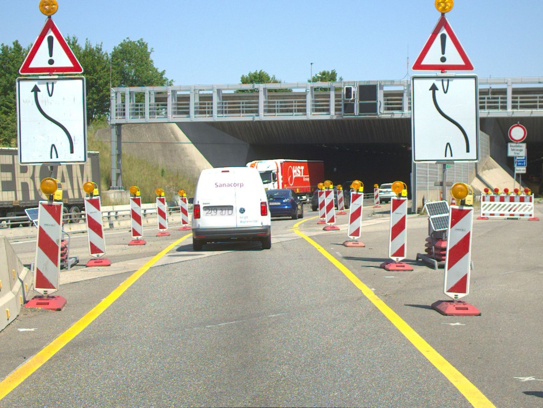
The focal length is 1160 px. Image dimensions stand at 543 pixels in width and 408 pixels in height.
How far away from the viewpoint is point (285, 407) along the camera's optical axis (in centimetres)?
808

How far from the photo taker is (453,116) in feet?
70.5

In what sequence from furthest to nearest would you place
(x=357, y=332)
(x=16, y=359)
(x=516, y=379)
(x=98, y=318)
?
(x=98, y=318), (x=357, y=332), (x=16, y=359), (x=516, y=379)

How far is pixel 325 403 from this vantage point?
8380 mm

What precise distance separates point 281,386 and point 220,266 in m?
12.1

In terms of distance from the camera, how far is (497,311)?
14428 millimetres

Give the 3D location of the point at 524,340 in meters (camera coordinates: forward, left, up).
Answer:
(11.68, -2.54, -1.36)

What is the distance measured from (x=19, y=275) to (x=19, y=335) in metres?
1.57

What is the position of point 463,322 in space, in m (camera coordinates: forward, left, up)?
(13.66, -2.25, -1.38)

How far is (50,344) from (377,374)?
3303 millimetres

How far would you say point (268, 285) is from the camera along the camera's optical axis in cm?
1759

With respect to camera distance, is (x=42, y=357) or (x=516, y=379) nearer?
(x=516, y=379)

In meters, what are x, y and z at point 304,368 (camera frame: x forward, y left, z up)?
(9.75, -0.28, -1.36)

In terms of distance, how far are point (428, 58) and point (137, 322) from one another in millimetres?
10449

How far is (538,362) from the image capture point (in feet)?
33.9

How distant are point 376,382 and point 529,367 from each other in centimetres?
167

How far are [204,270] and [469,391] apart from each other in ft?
37.2

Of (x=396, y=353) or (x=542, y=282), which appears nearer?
(x=396, y=353)

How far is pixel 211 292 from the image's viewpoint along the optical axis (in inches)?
645

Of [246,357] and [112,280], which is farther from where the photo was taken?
[112,280]

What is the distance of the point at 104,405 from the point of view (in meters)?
8.21

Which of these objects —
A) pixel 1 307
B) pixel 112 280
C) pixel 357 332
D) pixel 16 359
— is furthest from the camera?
pixel 112 280

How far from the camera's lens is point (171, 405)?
8.26 meters
